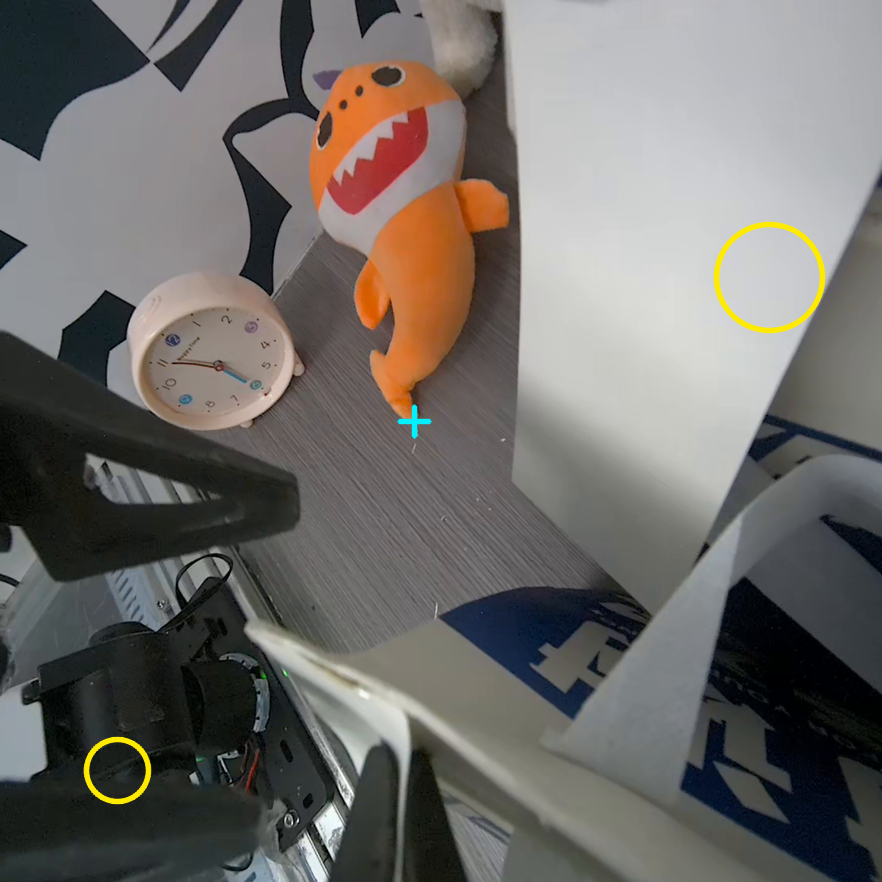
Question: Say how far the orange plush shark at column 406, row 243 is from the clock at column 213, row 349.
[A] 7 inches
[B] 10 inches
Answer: A

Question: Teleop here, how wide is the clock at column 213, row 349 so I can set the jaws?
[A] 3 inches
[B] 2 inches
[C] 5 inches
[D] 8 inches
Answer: C

